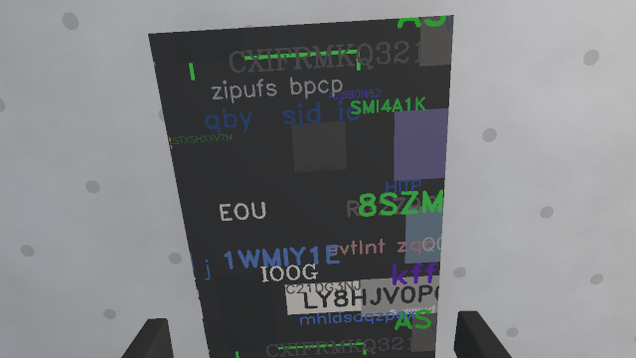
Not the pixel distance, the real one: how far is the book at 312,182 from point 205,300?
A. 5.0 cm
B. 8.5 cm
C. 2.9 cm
B. 8.5 cm
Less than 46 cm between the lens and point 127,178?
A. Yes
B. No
A. Yes
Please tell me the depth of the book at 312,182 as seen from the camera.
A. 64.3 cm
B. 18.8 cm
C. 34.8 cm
B. 18.8 cm
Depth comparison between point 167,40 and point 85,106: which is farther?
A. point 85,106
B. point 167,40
A. point 85,106
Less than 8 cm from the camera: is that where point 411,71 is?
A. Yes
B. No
B. No
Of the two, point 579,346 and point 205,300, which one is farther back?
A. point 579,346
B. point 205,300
A. point 579,346
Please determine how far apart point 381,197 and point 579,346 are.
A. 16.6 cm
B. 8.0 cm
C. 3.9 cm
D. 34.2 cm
A. 16.6 cm
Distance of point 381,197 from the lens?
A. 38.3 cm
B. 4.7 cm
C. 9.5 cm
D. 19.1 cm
D. 19.1 cm
